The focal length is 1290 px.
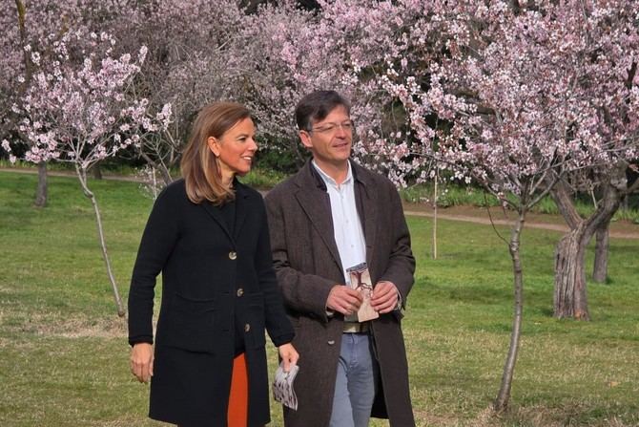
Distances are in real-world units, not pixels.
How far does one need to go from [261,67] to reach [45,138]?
1605cm

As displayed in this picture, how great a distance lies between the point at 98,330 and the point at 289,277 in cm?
969

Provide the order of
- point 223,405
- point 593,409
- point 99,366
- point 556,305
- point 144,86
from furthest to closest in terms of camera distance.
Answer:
point 144,86 → point 556,305 → point 99,366 → point 593,409 → point 223,405

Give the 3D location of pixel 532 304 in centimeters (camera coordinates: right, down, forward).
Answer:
(337, 143, 2042)

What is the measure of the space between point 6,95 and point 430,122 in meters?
12.2

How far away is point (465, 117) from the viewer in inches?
472

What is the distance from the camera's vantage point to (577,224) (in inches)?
704

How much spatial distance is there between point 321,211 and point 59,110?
42.8ft

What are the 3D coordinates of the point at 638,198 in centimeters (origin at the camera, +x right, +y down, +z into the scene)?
(919, -44, 3716)

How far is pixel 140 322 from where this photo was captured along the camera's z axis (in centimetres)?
464

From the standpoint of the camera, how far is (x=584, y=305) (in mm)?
18031

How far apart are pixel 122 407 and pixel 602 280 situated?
15642mm

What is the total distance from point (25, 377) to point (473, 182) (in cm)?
2911

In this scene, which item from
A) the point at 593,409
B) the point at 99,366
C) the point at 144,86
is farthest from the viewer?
the point at 144,86

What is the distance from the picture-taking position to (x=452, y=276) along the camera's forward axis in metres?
23.9

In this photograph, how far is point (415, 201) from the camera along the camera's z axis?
40219 mm

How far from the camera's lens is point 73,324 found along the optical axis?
1502cm

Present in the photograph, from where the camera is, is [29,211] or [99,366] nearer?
[99,366]

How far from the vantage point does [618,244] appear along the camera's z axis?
102ft

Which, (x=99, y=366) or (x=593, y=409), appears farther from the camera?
(x=99, y=366)

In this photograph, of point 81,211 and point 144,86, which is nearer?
point 144,86

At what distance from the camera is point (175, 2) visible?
108 feet

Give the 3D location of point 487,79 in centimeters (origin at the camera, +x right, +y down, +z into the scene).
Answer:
(135, -107, 1038)
